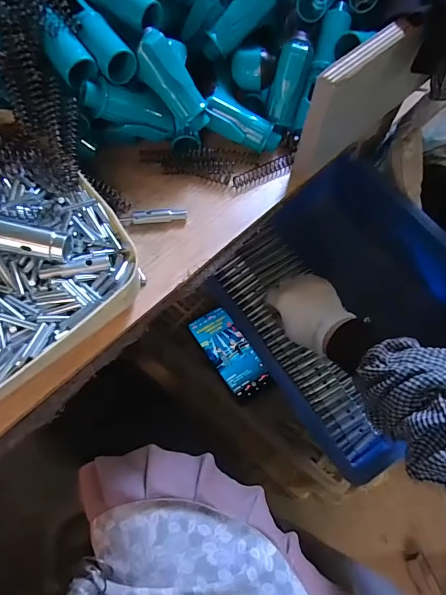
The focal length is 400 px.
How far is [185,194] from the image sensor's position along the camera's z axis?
394 millimetres

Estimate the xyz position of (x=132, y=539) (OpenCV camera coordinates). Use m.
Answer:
(-0.094, 0.252, 0.411)

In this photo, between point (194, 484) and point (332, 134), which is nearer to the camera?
point (332, 134)

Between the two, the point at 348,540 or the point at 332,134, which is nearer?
the point at 332,134

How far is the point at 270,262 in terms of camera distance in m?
0.63

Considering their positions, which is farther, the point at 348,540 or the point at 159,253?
the point at 348,540

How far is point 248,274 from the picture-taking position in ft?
2.02

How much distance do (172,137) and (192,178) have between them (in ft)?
0.14

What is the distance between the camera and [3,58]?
31.2cm

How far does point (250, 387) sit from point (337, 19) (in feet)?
1.59

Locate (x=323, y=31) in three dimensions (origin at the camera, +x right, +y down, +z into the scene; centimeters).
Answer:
(10.2, -27.1, 40.4)

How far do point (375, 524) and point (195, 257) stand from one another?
73.3 centimetres

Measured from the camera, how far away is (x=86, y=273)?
0.969 feet

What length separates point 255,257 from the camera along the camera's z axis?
62.2 cm

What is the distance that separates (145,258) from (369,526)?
755 millimetres

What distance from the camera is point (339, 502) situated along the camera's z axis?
2.567 feet

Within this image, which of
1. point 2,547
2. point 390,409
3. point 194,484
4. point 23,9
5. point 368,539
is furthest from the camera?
point 368,539

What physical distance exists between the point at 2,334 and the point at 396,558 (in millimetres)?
836

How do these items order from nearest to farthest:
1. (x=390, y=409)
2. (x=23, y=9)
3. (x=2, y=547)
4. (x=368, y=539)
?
(x=23, y=9)
(x=390, y=409)
(x=2, y=547)
(x=368, y=539)

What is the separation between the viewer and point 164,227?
37.2 cm

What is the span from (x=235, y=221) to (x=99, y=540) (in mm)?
371

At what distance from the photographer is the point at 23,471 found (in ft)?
2.47

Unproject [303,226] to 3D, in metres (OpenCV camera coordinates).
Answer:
(0.145, -0.128, 0.713)
